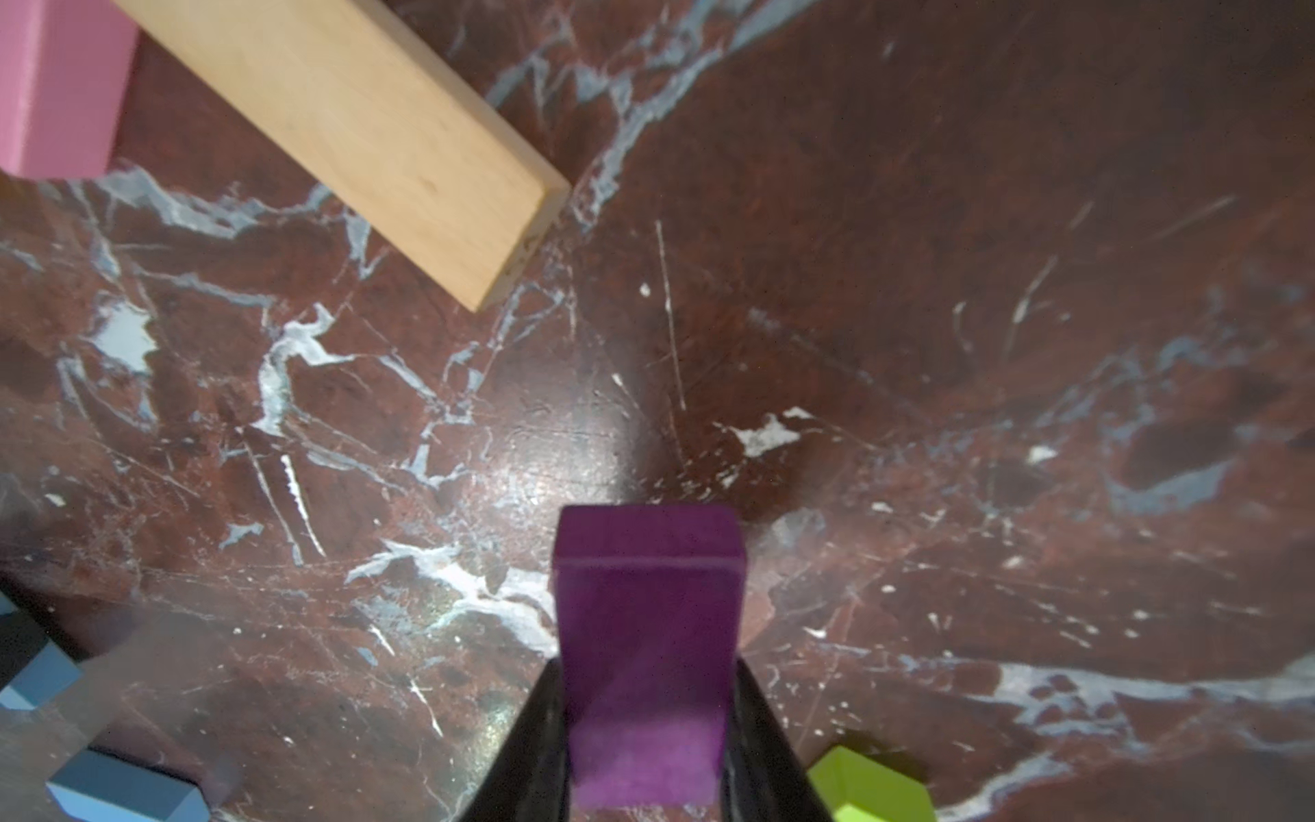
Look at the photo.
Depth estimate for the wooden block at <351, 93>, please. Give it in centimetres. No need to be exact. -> 7 centimeters.
